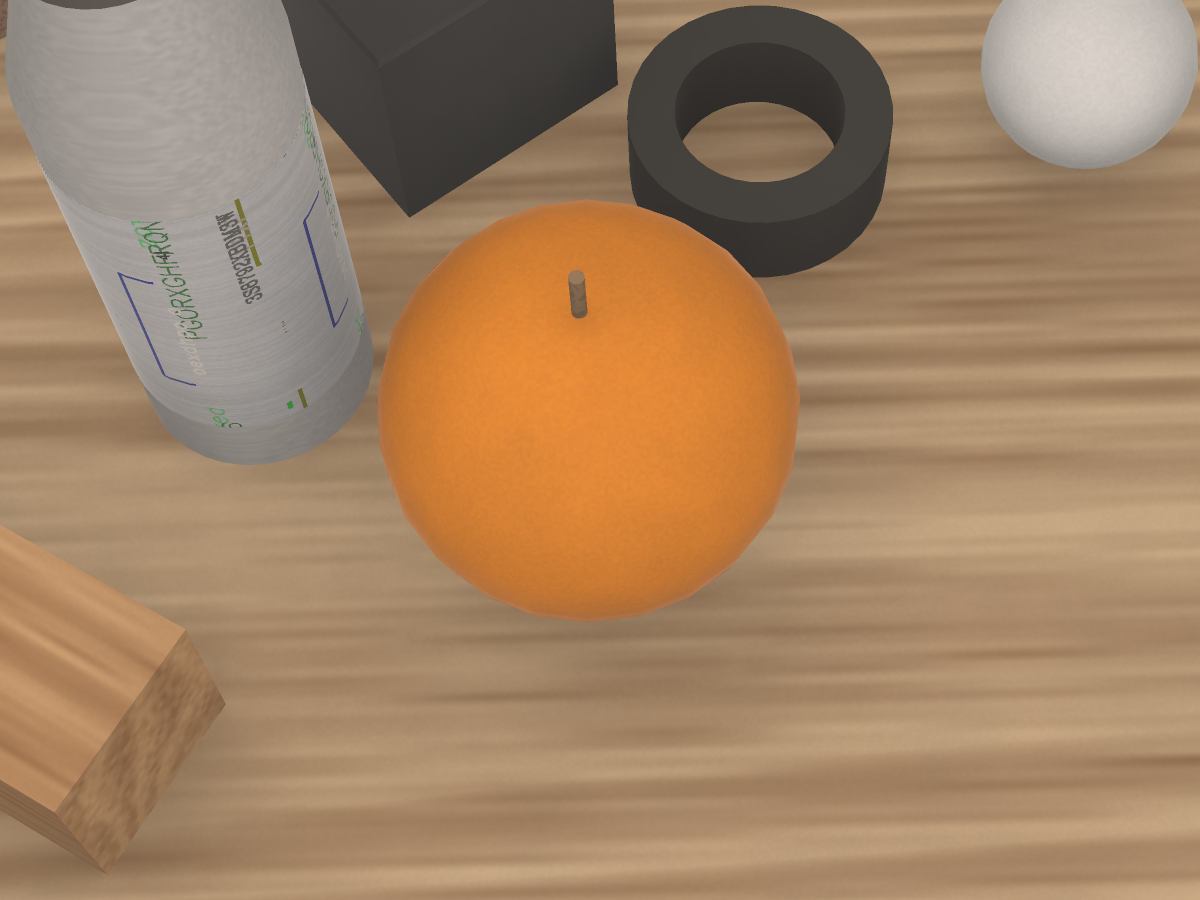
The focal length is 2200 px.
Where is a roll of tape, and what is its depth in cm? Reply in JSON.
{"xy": [774, 73], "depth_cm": 42.6}
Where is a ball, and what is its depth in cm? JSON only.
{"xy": [1089, 76], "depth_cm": 39.4}
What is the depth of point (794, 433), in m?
0.359
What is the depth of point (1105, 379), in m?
0.404
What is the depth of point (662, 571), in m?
0.348
